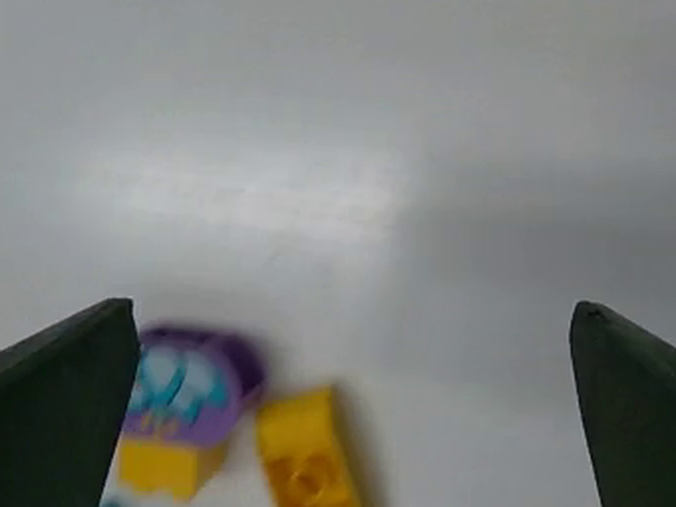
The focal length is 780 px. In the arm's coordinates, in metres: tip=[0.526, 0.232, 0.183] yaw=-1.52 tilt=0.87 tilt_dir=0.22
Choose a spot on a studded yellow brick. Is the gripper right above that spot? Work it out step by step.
Studded yellow brick: at (313, 484)
Where the gripper would land: (451, 263)
Gap right in the picture: about -0.050 m
Gap up in the picture: about -0.085 m
Picture right, in the arm's axes = (cos(yaw), sin(yaw)) = (cos(-1.52), sin(-1.52)) = (0.051, -0.999)
Picture up, in the arm's axes = (-sin(yaw), cos(yaw)) = (0.999, 0.051)
Move = gap right * picture right + gap up * picture up = -0.050 * (0.051, -0.999) + (-0.085) * (0.999, 0.051) = (-0.087, 0.046) m
Target = tip + move = (0.526, 0.232) + (-0.087, 0.046) = (0.439, 0.278) m
Distance to move = sqrt((-0.087)^2 + 0.046^2) = 0.098 m
Lined up (within 0.02 m)? 0.098 >= 0.02, so no
